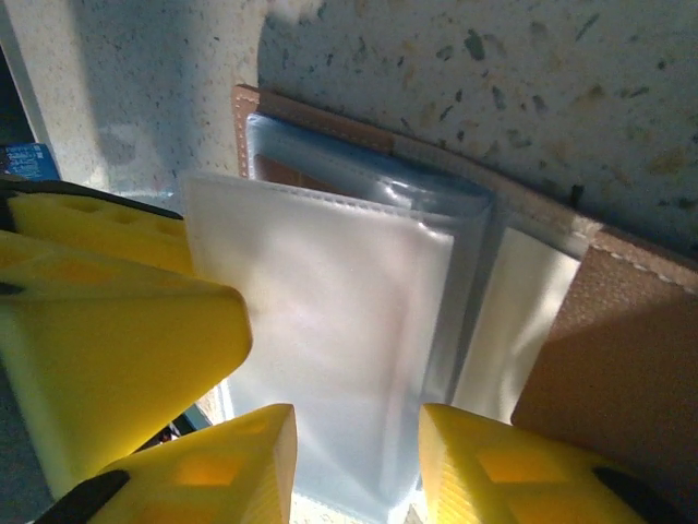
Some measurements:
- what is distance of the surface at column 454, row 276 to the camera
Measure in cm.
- approx. 7.9cm
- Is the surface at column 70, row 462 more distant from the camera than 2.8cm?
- yep
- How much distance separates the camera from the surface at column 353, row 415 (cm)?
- approx. 10.6cm
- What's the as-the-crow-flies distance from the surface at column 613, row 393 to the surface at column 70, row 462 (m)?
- approx. 0.086m
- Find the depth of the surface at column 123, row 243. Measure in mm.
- approx. 99mm
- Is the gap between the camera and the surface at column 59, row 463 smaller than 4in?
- yep
